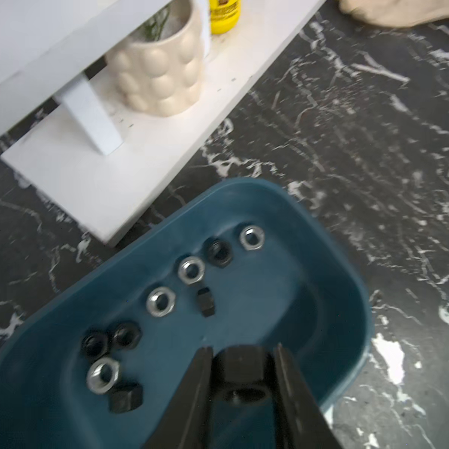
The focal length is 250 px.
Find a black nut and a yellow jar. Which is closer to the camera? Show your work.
Black nut: pixel (126, 332), depth ~ 22.1 cm
Yellow jar: pixel (223, 17), depth ~ 31.1 cm
Depths: 22.1 < 31.1
Closer to the camera: black nut
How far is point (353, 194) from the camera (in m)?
0.285
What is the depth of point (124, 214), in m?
0.248
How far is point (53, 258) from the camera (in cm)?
24.4
